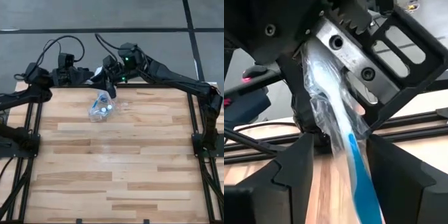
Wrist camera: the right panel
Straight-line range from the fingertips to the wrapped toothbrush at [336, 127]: 0.9 cm.
